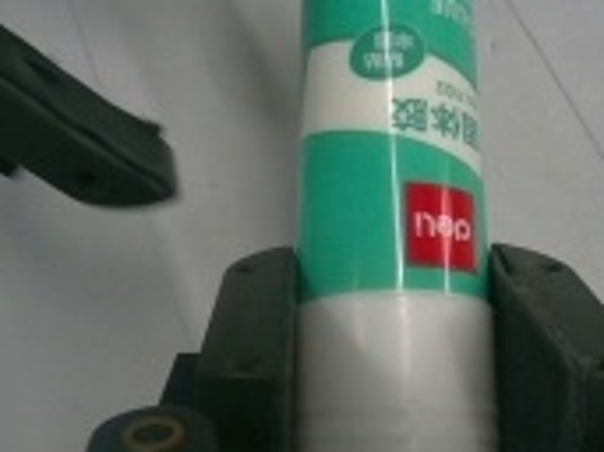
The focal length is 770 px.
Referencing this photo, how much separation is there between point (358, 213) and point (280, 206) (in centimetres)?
8.3

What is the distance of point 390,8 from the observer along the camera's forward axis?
8.7 cm

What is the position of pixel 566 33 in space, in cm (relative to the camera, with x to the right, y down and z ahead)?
(5.8, -4.2, 16.7)

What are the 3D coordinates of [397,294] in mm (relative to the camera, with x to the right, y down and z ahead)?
(10, 7, 76)

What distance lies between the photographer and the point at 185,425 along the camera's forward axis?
67 millimetres

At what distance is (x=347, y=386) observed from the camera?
75 mm

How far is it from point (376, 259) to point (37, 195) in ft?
0.375

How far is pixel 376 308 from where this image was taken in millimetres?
76

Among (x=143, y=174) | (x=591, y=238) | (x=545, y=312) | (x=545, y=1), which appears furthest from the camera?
(x=545, y=1)

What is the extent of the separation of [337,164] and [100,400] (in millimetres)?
93

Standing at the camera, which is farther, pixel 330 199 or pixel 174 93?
pixel 174 93

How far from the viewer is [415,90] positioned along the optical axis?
0.275 ft

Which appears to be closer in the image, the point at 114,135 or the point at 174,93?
the point at 114,135

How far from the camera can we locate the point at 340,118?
0.085 meters

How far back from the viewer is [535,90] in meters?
0.164

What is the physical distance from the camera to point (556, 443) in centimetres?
6.9

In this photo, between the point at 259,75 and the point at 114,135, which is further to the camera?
the point at 259,75

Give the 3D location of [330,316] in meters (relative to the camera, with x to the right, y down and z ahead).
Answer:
(0.003, 0.009, 0.078)

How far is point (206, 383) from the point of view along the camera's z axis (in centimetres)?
6.7

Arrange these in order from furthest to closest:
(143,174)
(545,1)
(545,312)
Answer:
1. (545,1)
2. (143,174)
3. (545,312)

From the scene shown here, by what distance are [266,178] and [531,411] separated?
0.100 metres
